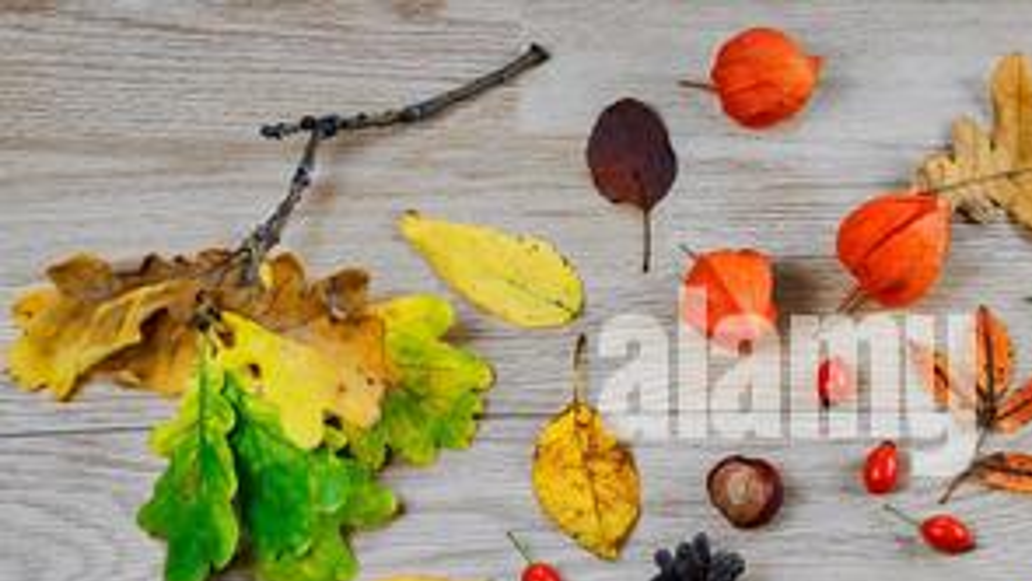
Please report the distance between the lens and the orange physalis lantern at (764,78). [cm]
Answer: I'd estimate 120.6 cm.
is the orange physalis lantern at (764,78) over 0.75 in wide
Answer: Yes.
